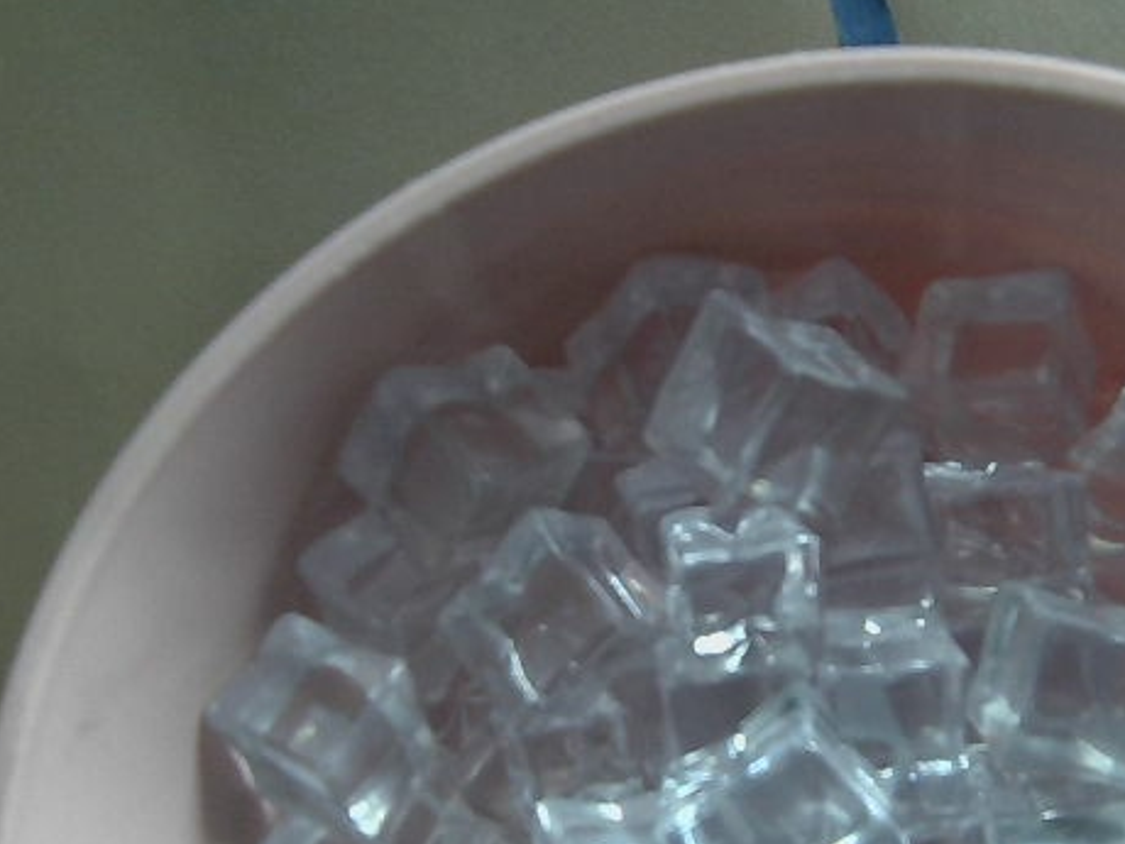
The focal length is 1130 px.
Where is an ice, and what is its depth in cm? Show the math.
Position in the image: (1001, 363)
Endpoints: (906, 365), (1094, 365)
Size in the image = 1094 − 906 = 188 px
Actual size ≈ 2.9 cm
Distance from the camera = focal length × actual size / size in the image = 1130 × 2.9 / 188 = 17.4 cm
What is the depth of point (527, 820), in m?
0.165
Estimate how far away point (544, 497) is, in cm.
15.5
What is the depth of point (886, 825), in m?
0.155
